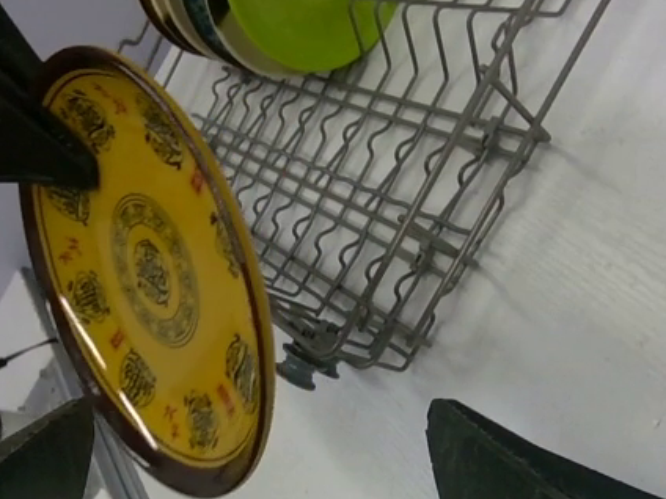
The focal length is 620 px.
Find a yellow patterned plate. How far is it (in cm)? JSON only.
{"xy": [143, 258], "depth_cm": 22.0}
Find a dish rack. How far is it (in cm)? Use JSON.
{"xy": [371, 170], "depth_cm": 46.0}
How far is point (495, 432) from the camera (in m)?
0.115
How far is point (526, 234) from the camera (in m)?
0.368
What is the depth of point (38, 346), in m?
0.748
